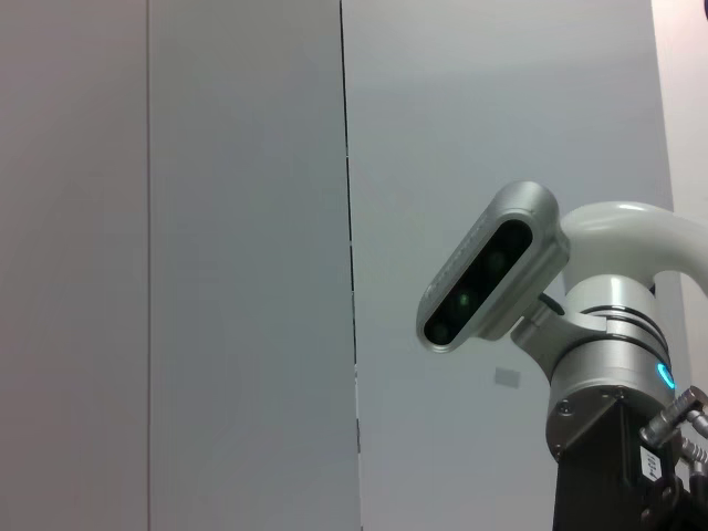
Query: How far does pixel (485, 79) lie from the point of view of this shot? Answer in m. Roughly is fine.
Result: 0.87 m.
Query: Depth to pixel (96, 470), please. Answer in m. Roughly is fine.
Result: 0.49 m.
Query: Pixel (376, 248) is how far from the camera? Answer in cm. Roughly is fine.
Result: 92 cm.
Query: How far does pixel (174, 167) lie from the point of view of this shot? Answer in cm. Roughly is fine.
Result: 60 cm.
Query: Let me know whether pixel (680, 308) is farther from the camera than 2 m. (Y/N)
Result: N.
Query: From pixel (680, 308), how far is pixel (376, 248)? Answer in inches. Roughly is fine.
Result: 15 in.
